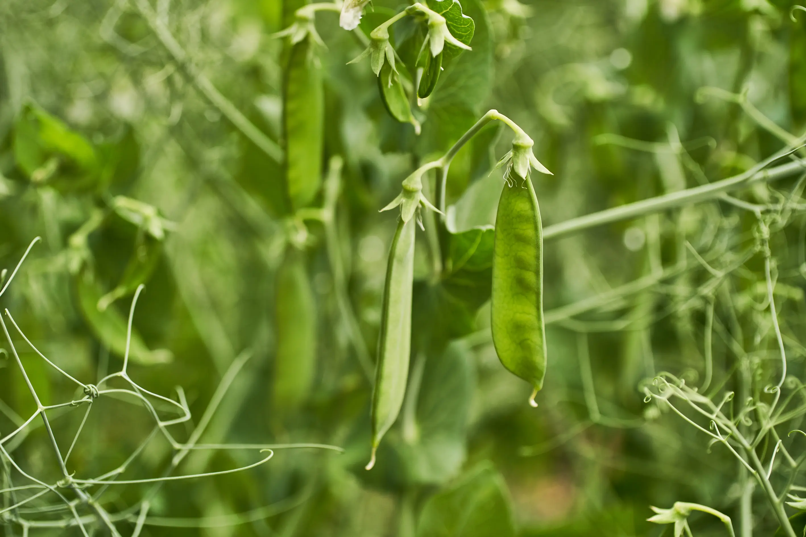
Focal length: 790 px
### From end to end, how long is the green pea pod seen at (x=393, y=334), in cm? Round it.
7 centimetres

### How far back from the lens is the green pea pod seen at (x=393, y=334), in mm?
218 millimetres

